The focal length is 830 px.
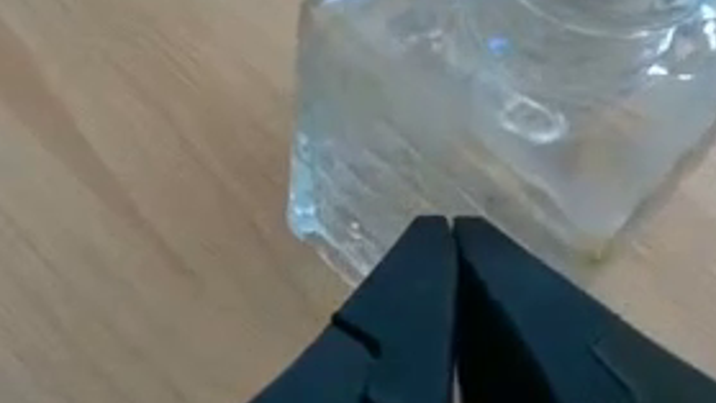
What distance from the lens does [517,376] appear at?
77 millimetres

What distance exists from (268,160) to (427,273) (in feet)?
0.305

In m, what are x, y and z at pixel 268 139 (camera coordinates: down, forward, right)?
(-0.013, 0.178, -0.019)

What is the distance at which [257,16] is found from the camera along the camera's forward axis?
0.629 ft

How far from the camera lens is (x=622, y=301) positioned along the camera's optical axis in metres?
0.169

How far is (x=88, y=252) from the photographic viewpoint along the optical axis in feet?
0.536

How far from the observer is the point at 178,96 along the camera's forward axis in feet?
0.592

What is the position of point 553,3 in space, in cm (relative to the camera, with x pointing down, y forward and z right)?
(-2.4, 9.9, 2.4)

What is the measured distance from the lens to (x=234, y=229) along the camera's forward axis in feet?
0.553

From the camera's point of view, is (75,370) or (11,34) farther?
(11,34)

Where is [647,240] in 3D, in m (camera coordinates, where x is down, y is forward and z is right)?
(0.008, 0.176, 0.061)

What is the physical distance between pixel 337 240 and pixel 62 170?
58mm

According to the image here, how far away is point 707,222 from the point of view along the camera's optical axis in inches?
7.06

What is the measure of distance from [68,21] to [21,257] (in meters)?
0.057

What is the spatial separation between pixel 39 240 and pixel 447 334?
113 mm

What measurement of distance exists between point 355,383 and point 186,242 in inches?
4.17

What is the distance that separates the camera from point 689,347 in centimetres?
16.6

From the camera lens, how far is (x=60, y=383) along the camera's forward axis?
153 mm

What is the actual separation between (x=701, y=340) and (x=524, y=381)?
107mm
